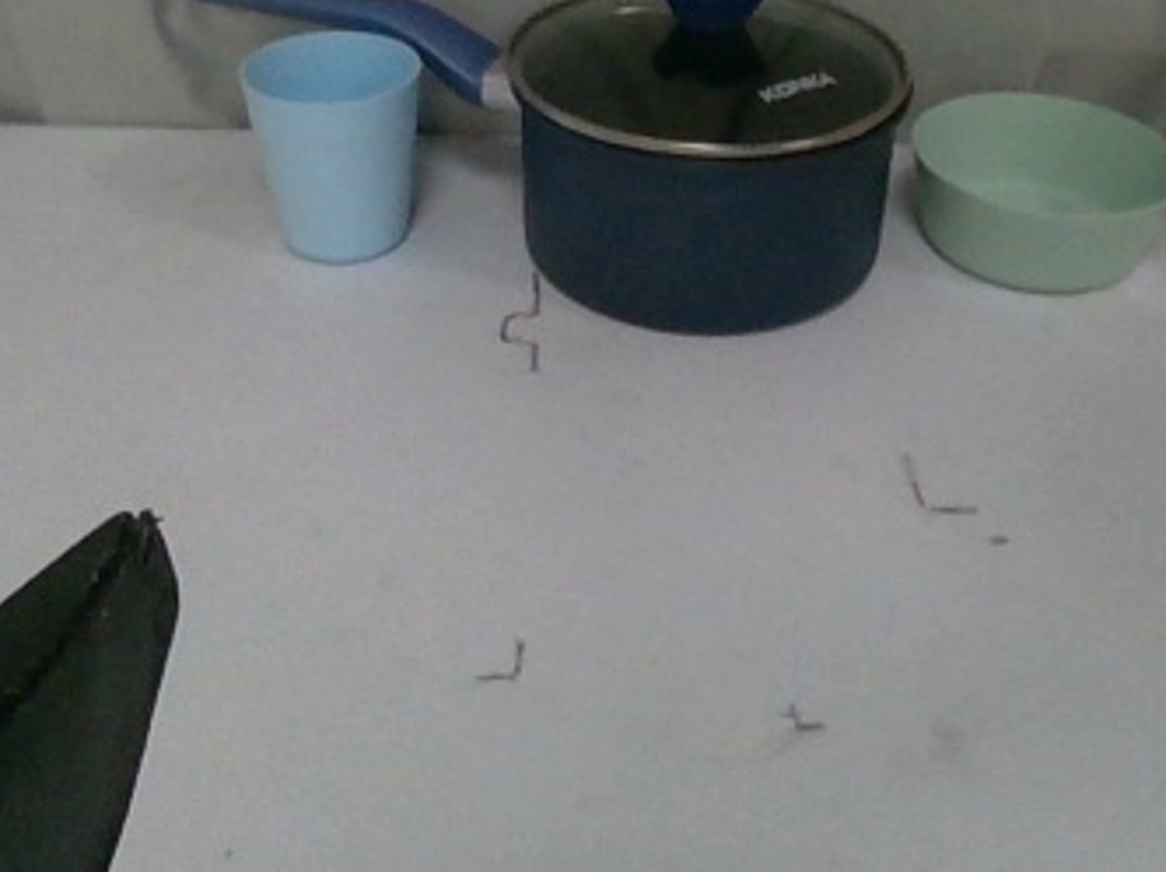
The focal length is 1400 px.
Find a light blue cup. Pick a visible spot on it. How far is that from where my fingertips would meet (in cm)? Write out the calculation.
Where the fingertips would meet: at (705, 528), depth ≈ 10.2 cm
Light blue cup: at (330, 99), depth ≈ 62.7 cm
Ahead = object depth - fingertip depth = 62.7 - 10.2 = 52.5 cm
Right of the fingertips ≈ -12.2 cm
Down from the fingertips ≈ -8.1 cm
Distance = sqrt(ahead^2 + right^2 + down^2) = sqrt(52.5^2 + (-12.2)^2 + (-8.1)^2) = 54.5 cm
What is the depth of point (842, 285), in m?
0.591
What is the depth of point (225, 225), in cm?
65.5
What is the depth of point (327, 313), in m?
0.597
